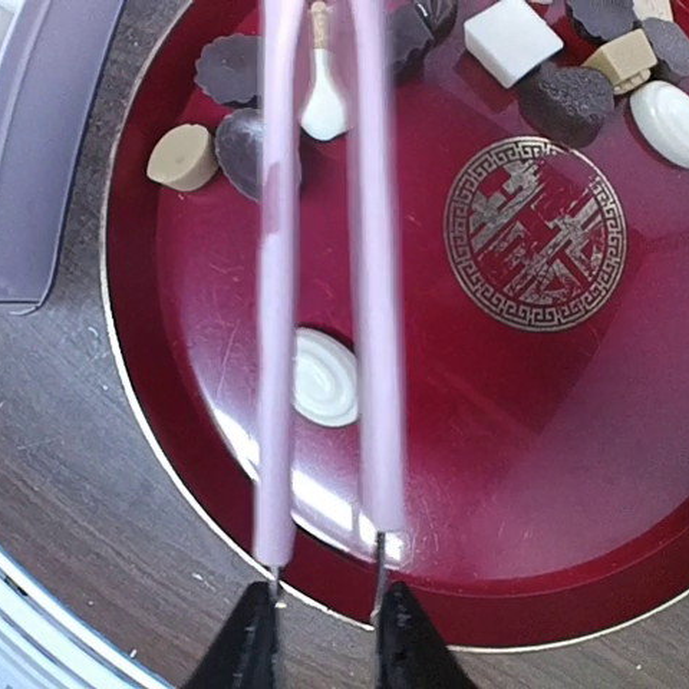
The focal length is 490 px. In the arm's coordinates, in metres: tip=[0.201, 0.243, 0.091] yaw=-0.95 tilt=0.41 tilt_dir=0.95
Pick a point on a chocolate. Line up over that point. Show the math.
Chocolate: pixel (228, 63)
Where the gripper would land: (357, 485)
Gap right in the picture: about -0.040 m
Gap up in the picture: about 0.149 m
Picture right, in the arm's axes = (cos(yaw), sin(yaw)) = (cos(-0.95), sin(-0.95)) = (0.582, -0.813)
Picture up, in the arm's axes = (-sin(yaw), cos(yaw)) = (0.813, 0.582)
Move = gap right * picture right + gap up * picture up = -0.040 * (0.582, -0.813) + 0.149 * (0.813, 0.582) = (0.098, 0.119) m
Goal = tip + move = (0.201, 0.243) + (0.098, 0.119) = (0.299, 0.362) m
Distance to move = sqrt(0.098^2 + 0.119^2) = 0.154 m
Lined up before moving (within 0.02 m)? 0.154 >= 0.02, so no
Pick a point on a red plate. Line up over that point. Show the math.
Red plate: pixel (592, 391)
Where the gripper would land: (357, 485)
Gap right in the picture: about 0.087 m
Gap up in the picture: about 0.032 m
Picture right, in the arm's axes = (cos(yaw), sin(yaw)) = (cos(-0.95), sin(-0.95)) = (0.582, -0.813)
Picture up, in the arm's axes = (-sin(yaw), cos(yaw)) = (0.813, 0.582)
Move = gap right * picture right + gap up * picture up = 0.087 * (0.582, -0.813) + 0.032 * (0.813, 0.582) = (0.077, -0.052) m
Goal = tip + move = (0.201, 0.243) + (0.077, -0.052) = (0.278, 0.191) m
Distance to move = sqrt(0.077^2 + (-0.052)^2) = 0.093 m
Lined up before moving (within 0.02 m)? 0.093 >= 0.02, so no
